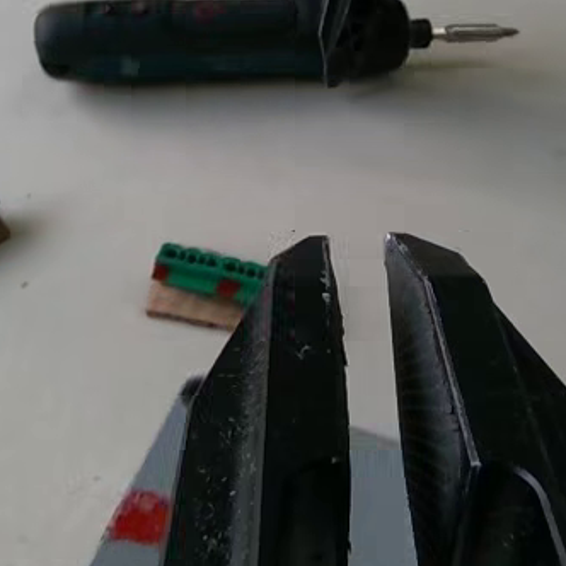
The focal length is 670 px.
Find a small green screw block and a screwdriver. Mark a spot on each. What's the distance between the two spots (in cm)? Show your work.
Small green screw block: at (186, 268), depth ≈ 22.3 cm
Screwdriver: at (130, 41), depth ≈ 30.0 cm
Difference in the image plane ≈ 10.1 cm
Depth difference = 30.0 − 22.3 = 7.7 cm
Total distance = √(difference in the image plane² + depth difference²) = √(10.1² + 7.7²) = 12.7 cm
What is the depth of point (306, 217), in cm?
26.5
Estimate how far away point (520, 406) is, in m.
0.06
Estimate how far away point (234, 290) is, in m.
0.22
